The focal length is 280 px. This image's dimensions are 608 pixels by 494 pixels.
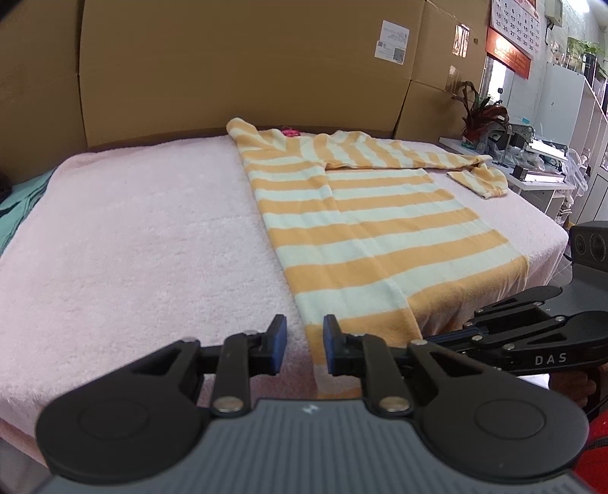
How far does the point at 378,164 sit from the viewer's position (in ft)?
1.366

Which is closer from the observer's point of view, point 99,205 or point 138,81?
point 99,205

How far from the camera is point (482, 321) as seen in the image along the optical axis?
0.171m

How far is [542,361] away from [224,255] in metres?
0.236

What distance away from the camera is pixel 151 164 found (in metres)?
0.363

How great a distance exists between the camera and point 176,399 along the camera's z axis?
0.058 meters

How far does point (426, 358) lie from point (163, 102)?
530 mm

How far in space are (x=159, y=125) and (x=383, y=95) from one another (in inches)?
18.66

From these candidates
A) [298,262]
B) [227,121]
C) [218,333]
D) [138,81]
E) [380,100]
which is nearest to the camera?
[218,333]

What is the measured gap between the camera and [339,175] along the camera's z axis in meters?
0.366

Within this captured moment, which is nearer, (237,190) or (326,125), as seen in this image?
(237,190)

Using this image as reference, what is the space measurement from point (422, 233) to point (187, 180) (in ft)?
0.936

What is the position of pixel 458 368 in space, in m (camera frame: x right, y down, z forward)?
(0.047, 0.037, 0.077)

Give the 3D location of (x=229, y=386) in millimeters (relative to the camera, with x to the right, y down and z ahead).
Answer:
(-23, 36, 69)

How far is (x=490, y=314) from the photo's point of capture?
17.4 cm

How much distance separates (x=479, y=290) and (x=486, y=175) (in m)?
0.366

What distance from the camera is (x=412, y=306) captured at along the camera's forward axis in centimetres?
19.1

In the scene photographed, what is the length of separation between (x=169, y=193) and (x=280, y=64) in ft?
1.078

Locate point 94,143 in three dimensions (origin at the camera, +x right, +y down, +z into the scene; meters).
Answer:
(-0.403, -0.202, 0.377)

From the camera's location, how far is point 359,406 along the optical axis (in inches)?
2.40

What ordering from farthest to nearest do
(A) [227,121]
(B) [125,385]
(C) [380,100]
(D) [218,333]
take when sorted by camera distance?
(C) [380,100]
(A) [227,121]
(D) [218,333]
(B) [125,385]

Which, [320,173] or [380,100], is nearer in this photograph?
[320,173]

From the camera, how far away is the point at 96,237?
8.66 inches
